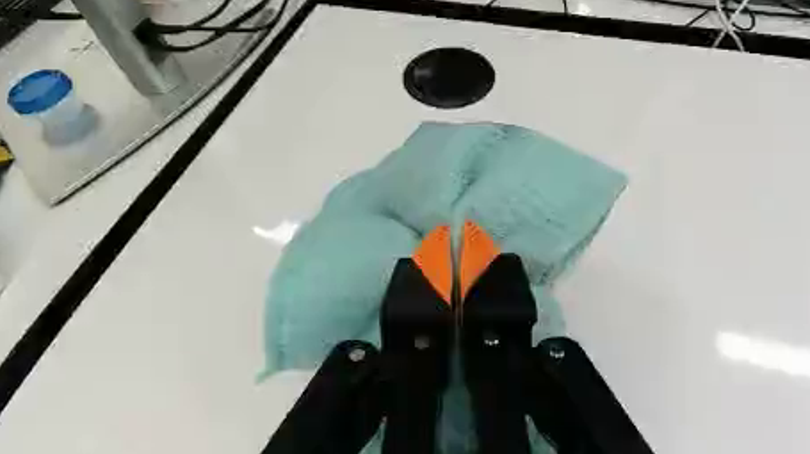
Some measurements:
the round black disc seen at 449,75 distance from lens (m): 0.404
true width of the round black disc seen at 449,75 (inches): 3.5
